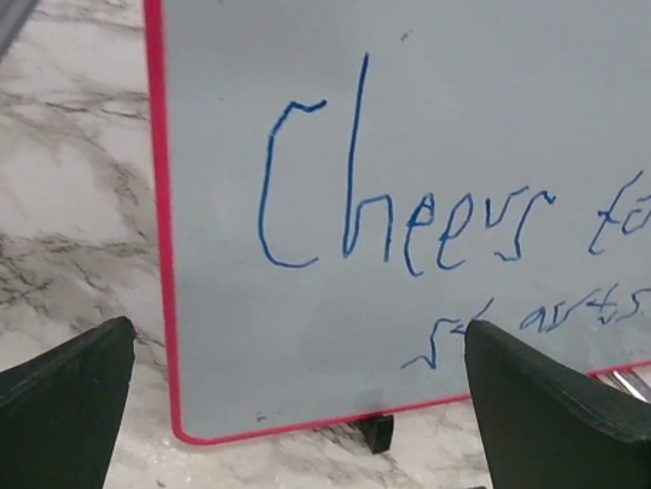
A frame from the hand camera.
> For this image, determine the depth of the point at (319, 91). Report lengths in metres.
approximately 0.204 metres
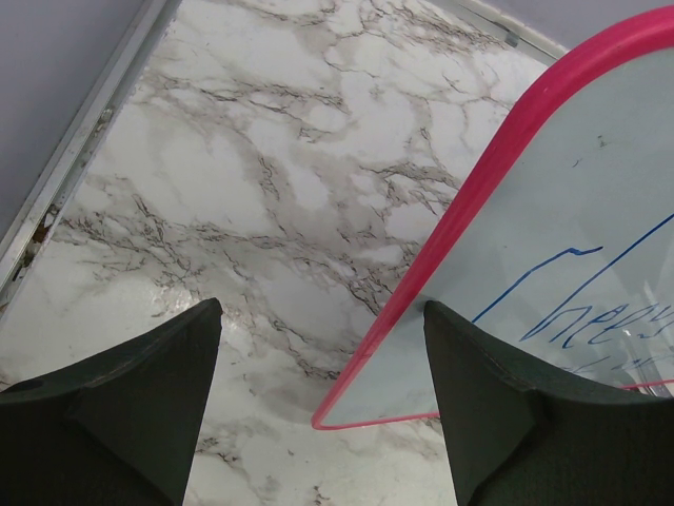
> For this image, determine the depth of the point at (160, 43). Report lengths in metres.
approximately 0.347 metres
